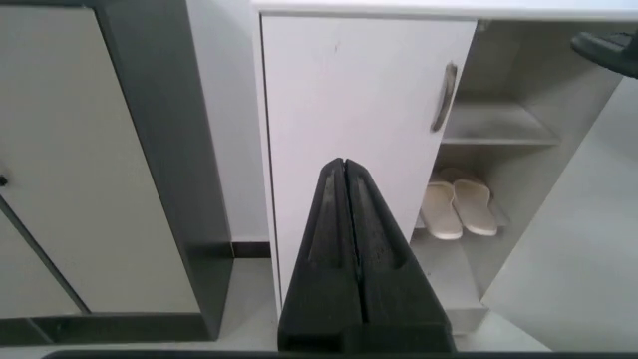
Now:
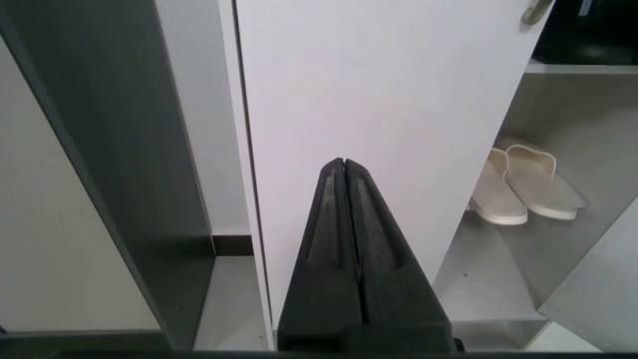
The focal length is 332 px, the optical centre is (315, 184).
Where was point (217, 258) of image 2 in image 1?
[235, 260]
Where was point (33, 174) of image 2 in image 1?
[136, 208]
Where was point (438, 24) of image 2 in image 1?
[384, 130]
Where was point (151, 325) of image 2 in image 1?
[193, 309]
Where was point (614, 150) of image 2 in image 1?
[522, 188]
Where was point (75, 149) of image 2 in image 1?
[165, 193]
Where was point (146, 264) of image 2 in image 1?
[194, 265]
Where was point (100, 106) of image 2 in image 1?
[175, 162]
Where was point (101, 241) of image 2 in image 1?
[170, 249]
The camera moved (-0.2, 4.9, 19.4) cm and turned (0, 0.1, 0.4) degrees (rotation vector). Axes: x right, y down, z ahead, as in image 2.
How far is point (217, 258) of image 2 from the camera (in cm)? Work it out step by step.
In image 1: (235, 260)
Lens distortion: small
Without the rotation = (235, 260) rotated by (0, -0.1, -0.4) degrees = (235, 261)
Parallax in x = 235 - 217 = 18 px
Pixels from centre = 235 - 315 = -80 px
Depth = (focal length * move right - pixels from centre * move ahead) / parallax = (332 * (-0.2) - (-80) * 19.4) / 18 = (-66.4 - (-1552)) / 18 = 1485.6 / 18 = 82.5 cm
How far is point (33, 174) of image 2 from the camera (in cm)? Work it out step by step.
In image 1: (136, 208)
Lens distortion: small
Without the rotation = (136, 208) rotated by (0, -0.1, -0.4) degrees = (135, 209)
Parallax in x = 135 - 33 = 102 px
Pixels from centre = 135 - 315 = -180 px
Depth = (focal length * move right - pixels from centre * move ahead) / parallax = (332 * (-0.2) - (-180) * 19.4) / 102 = (-66.4 - (-3492)) / 102 = 3425.6 / 102 = 33.6 cm
